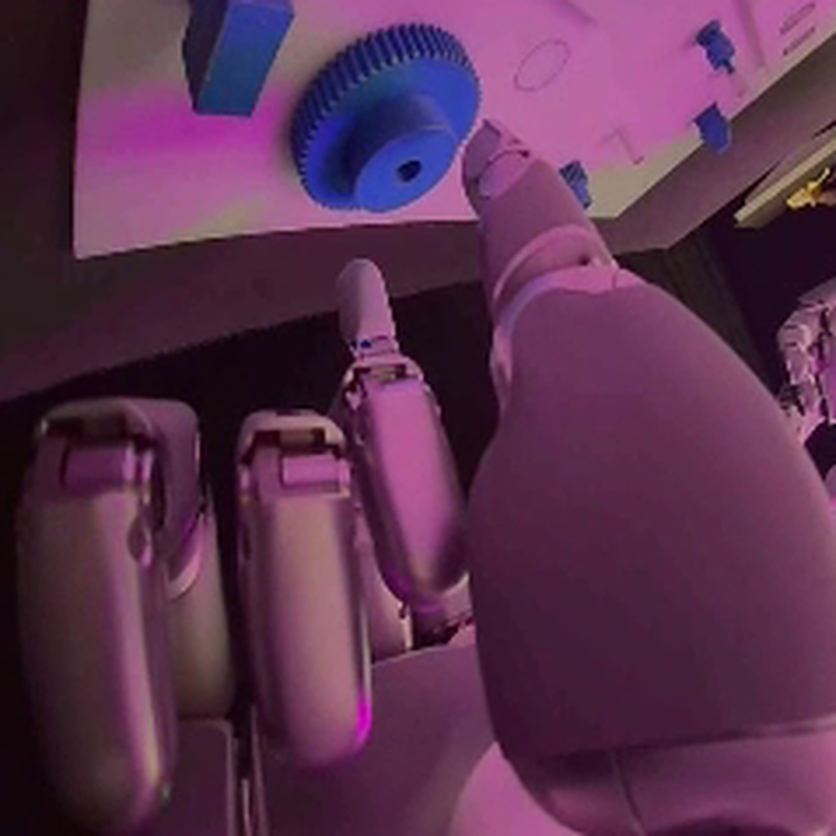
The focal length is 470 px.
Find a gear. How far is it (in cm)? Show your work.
Position in the image: (386, 117)
Edges: (313, 193), (459, 47)
Apparent size = √((459 - 313)² + (193 - 47)²) = 206 px
Real size ≈ 5.4 cm
Depth = focal length · real size / apparent size = 470 · 5.4 / 206 = 12.3 cm
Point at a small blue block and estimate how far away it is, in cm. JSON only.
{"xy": [239, 8], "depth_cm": 6.0}
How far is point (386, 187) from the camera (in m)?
0.135
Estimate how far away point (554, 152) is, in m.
0.229
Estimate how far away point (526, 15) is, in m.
0.133
